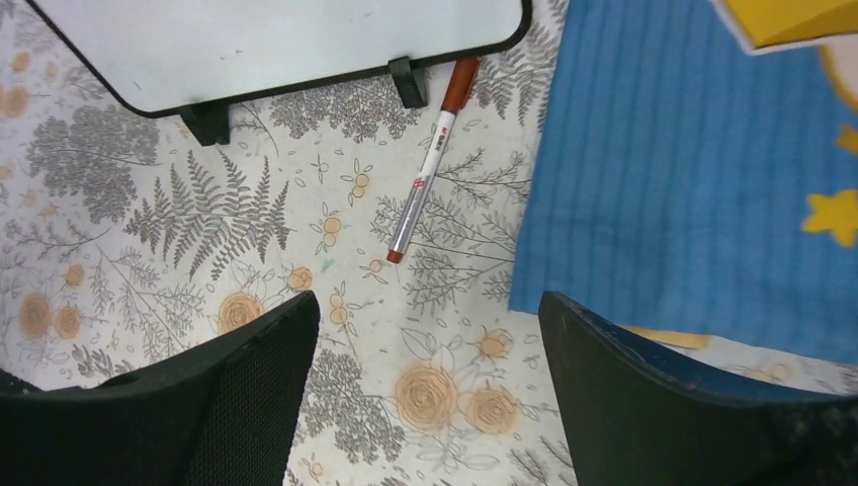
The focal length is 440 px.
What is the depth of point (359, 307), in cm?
28.8
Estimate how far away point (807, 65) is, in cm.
21.8
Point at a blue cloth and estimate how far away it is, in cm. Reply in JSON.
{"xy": [689, 151], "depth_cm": 22.7}
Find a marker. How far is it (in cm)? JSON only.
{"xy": [462, 76], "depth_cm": 27.1}
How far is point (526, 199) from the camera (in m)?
0.262
